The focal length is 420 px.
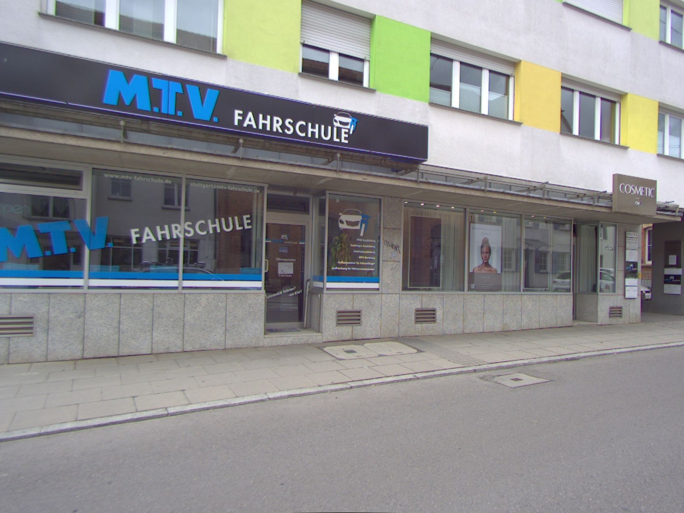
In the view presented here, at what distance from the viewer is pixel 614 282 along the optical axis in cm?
1097

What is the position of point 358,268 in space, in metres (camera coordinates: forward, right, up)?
(9.05, 0.35, -0.26)

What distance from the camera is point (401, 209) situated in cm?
911

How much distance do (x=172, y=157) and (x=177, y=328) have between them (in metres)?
2.51

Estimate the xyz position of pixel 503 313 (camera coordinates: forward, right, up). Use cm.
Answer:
(940, 363, -124)

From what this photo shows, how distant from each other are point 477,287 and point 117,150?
7530mm

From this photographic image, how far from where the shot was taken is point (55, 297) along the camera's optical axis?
6029mm

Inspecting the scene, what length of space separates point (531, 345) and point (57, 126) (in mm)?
8305

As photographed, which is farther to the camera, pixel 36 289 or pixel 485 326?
pixel 485 326

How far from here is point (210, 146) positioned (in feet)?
22.9

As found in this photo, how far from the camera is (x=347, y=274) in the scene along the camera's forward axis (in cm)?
947

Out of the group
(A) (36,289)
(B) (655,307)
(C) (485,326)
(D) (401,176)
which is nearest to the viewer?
(A) (36,289)

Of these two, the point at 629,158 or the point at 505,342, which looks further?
the point at 629,158

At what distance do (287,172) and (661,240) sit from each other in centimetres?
1382

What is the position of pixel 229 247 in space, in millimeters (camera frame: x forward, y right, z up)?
(13140, -3504, 278)

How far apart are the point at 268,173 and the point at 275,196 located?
4.76 ft

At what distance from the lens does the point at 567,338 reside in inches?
325

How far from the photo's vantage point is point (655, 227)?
45.6ft

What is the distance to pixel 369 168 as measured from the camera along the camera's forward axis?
26.5 feet

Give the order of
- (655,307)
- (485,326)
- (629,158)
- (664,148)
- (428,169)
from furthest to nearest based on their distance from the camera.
(655,307), (664,148), (629,158), (485,326), (428,169)

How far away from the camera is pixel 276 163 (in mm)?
6317

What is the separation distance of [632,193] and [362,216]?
20.4 ft

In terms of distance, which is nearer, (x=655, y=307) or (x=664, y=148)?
(x=664, y=148)
